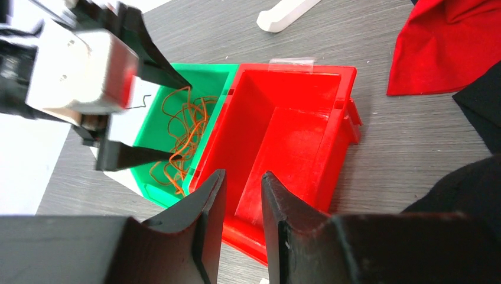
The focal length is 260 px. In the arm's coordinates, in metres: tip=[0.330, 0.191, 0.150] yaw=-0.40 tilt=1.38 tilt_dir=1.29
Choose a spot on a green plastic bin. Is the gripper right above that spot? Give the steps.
Green plastic bin: pixel (209, 77)
Spot straight below the gripper: (315, 216)
Offset right in the picture ~ -0.085 m
Offset up in the picture ~ 0.160 m
Picture right, in the arm's axes = (cos(yaw), sin(yaw)) = (cos(-0.40), sin(-0.40)) = (0.921, -0.389)
Picture up, in the arm's axes = (-sin(yaw), cos(yaw)) = (0.389, 0.921)
Move = offset right * picture right + offset up * picture up = -0.085 * (0.921, -0.389) + 0.160 * (0.389, 0.921) = (-0.016, 0.180) m
Goal = tip + move = (0.330, 0.191) + (-0.016, 0.180) = (0.314, 0.371) m
Length of the move = sqrt((-0.016)**2 + 0.180**2) = 0.181 m
Lined up (within 0.02 m)? 0.181 >= 0.02, so no
